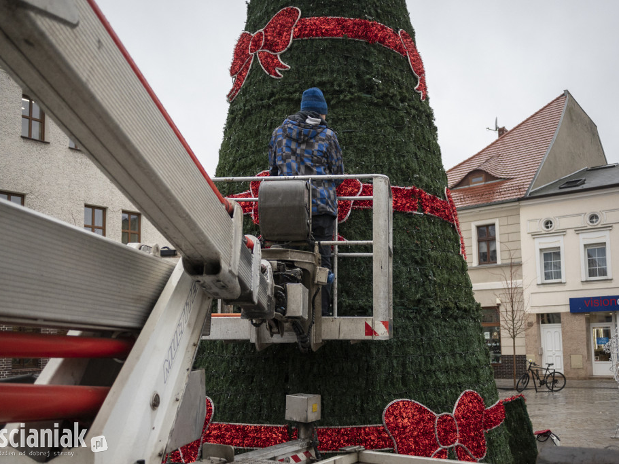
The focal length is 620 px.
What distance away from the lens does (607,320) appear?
77.1 ft

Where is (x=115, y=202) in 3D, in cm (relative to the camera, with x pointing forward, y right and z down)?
(2187, -683, -103)

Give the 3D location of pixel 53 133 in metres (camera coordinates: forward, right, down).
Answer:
(20.59, -8.48, -3.26)

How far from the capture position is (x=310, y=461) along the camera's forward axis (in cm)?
425

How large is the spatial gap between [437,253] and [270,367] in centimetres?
184

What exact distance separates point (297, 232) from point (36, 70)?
2301 mm

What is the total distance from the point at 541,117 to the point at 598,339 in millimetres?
11151

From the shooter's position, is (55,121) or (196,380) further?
(196,380)

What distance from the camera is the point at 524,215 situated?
82.0ft

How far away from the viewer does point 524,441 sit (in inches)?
266

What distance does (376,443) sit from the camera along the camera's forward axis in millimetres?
4964

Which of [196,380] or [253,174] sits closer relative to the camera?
[196,380]

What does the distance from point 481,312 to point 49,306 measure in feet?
17.0

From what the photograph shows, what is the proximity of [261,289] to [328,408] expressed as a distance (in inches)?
93.8

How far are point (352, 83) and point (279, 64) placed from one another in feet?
2.46

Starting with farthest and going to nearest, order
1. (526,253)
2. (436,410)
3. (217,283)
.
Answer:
1. (526,253)
2. (436,410)
3. (217,283)

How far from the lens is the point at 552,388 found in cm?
2008

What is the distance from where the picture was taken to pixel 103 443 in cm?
191

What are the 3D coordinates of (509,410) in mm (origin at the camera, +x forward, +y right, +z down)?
(6828, 2203, 1964)

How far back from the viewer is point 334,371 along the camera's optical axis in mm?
5039

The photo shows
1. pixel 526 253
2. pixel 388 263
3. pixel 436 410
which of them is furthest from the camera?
pixel 526 253

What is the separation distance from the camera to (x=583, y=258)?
23.8 metres

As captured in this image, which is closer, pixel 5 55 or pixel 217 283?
pixel 5 55
